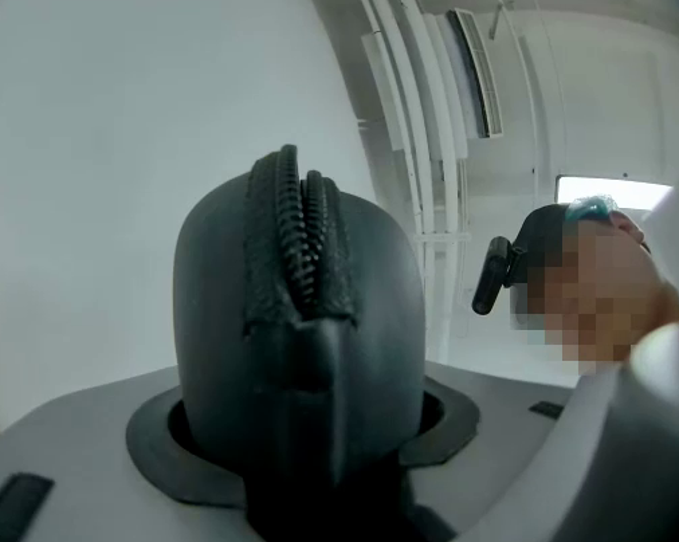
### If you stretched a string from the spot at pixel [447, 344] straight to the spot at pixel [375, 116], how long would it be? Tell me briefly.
They're about 195 centimeters apart.

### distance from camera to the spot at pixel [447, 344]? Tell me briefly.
Depth: 158 centimeters.

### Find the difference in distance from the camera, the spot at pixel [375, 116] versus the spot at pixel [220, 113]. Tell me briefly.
Roughly 99 centimeters farther from the camera.

